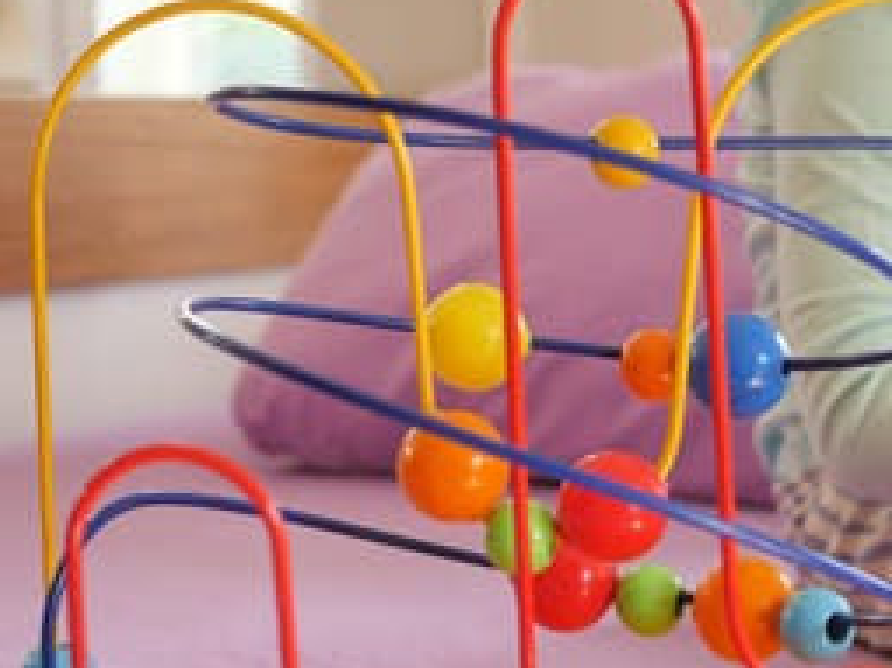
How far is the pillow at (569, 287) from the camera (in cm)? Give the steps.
Edges: (233, 421), (748, 424)
True span ≈ 31.1 cm
Apparent span = √((748 - 233)² + (424 - 421)²) = 515 px
Focal length ≈ 2050 px
Depth = focal length · true span / apparent span = 2050 · 31.1 / 515 = 123.8 cm
